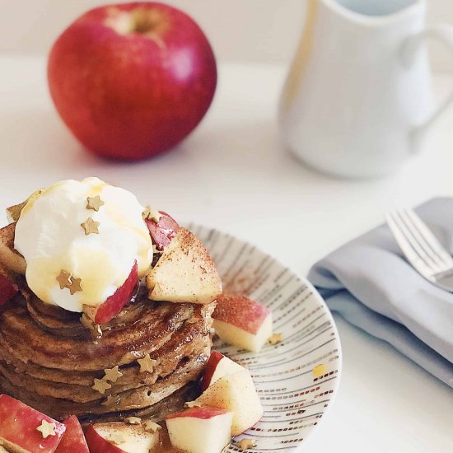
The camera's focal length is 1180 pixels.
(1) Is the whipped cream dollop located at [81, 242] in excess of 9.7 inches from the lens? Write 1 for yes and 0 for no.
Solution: 1
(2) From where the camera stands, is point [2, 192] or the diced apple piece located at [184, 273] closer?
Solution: The diced apple piece located at [184, 273]
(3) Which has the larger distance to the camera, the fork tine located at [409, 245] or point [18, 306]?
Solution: The fork tine located at [409, 245]
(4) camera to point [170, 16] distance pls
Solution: 26.3 inches
